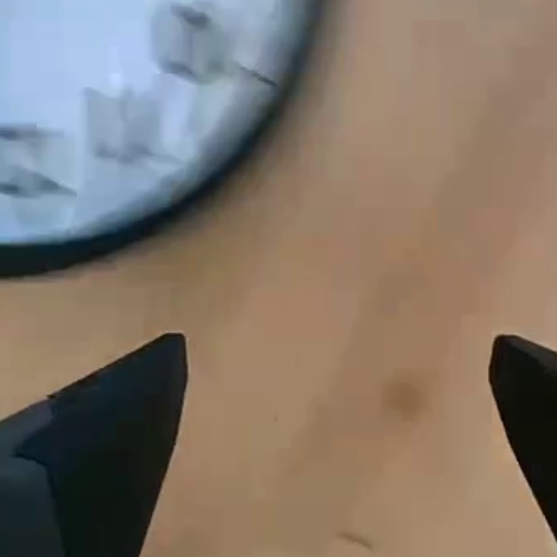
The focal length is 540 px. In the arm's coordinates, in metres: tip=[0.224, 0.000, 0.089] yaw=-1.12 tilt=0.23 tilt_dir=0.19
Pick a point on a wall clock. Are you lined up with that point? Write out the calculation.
Wall clock: pixel (0, 111)
Spot straight below the gripper: (297, 296)
Gap right in the picture ≈ -0.096 m
Gap up in the picture ≈ 0.063 m
Picture right, in the arm's axes = (cos(yaw), sin(yaw)) = (cos(-1.12), sin(-1.12)) = (0.436, -0.900)
Picture up, in the arm's axes = (-sin(yaw), cos(yaw)) = (0.900, 0.436)
Move = gap right * picture right + gap up * picture up = -0.096 * (0.436, -0.900) + 0.063 * (0.900, 0.436) = (0.015, 0.114) m
Goal = tip + move = (0.224, 0.000) + (0.015, 0.114) = (0.239, 0.114) m
Distance to move = sqrt(0.015^2 + 0.114^2) = 0.115 m
Lined up (within 0.02 m)? 0.115 >= 0.02, so no
